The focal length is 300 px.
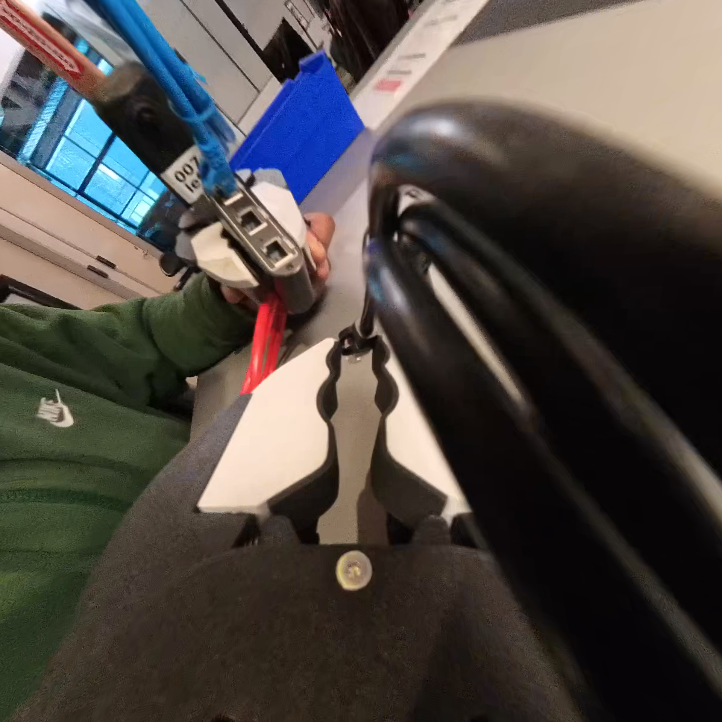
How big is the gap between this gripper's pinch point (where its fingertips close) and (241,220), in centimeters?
9.3

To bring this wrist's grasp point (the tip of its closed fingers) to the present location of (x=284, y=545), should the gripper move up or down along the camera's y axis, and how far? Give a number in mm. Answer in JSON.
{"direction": "down", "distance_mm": 42}

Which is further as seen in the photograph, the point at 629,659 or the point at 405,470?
the point at 405,470

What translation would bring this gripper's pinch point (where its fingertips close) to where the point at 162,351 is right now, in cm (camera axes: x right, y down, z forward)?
(-27.2, -0.4, 27.3)

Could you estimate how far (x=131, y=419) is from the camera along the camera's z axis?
33.8 cm

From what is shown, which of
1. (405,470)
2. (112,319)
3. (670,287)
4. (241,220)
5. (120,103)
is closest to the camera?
(670,287)

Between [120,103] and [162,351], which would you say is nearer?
[120,103]

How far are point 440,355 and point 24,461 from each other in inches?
13.71

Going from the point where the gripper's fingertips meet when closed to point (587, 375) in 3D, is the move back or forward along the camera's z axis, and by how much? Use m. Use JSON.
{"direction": "back", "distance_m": 0.101}

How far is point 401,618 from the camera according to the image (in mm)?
45

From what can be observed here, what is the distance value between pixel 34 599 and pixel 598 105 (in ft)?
1.570

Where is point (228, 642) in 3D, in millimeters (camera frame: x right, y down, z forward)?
(-19, 39, 42)

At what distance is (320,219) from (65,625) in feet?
1.145

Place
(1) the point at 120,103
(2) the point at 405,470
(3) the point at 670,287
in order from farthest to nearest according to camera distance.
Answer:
(1) the point at 120,103 → (2) the point at 405,470 → (3) the point at 670,287

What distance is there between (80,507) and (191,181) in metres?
0.277

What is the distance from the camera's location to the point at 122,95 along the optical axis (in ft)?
0.619

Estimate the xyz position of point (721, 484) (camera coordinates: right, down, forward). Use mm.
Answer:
(44, 15, 37)

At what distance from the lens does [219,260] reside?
0.180 m

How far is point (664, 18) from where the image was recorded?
190 mm

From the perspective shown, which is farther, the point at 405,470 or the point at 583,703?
the point at 405,470

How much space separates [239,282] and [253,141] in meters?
0.574

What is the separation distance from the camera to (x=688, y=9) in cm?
18.1

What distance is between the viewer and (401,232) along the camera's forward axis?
0.069 m

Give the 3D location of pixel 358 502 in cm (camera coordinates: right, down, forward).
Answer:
(-0.2, 8.4, 17.9)

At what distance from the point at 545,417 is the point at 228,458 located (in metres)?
0.068

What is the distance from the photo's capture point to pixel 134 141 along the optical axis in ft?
0.682

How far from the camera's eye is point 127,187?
14.573ft
